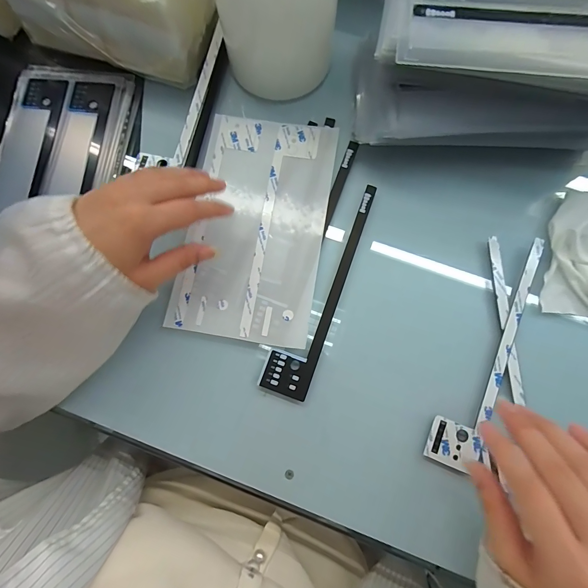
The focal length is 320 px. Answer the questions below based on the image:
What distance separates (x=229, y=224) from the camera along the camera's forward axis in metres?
0.321

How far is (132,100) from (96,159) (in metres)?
0.077

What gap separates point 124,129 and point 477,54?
0.331 m

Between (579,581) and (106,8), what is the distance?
52.6 centimetres

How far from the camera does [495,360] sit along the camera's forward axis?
0.957 feet

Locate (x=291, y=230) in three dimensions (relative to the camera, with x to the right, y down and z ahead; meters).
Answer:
(-0.002, -0.064, 0.319)

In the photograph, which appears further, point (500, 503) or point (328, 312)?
point (328, 312)

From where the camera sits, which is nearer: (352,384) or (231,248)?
(231,248)

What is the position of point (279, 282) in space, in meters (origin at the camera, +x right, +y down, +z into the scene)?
(-0.014, -0.011, 0.307)

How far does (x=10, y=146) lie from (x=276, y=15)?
0.295 metres

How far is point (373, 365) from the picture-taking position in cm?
34.2

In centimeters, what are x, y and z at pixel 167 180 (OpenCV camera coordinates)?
(-9.7, -8.7, 24.5)

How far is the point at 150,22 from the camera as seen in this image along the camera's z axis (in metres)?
0.276

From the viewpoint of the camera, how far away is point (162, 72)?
1.077 feet

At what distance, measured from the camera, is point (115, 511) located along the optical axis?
247 millimetres

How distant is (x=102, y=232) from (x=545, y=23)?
1.148 feet

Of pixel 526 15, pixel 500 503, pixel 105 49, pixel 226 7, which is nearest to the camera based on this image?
pixel 500 503

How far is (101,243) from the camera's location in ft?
0.691

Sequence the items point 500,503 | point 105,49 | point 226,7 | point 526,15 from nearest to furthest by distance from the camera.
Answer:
point 500,503 → point 526,15 → point 226,7 → point 105,49

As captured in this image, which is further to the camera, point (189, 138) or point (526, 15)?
point (189, 138)

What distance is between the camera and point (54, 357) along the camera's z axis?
23.4cm

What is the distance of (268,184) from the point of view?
1.074 ft
